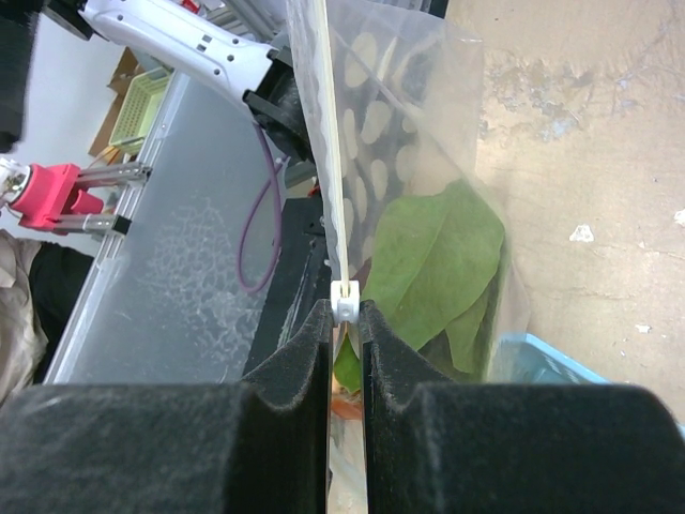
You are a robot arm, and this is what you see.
Could you estimate how much farther the point at (55, 302) is from the camera than the point at (241, 326)?
=> 0.380 m.
Estimate the camera's range to the point at (629, 191).
=> 0.332 m.
From this vantage point, how far off is the point at (150, 164)?
=> 0.797 m.
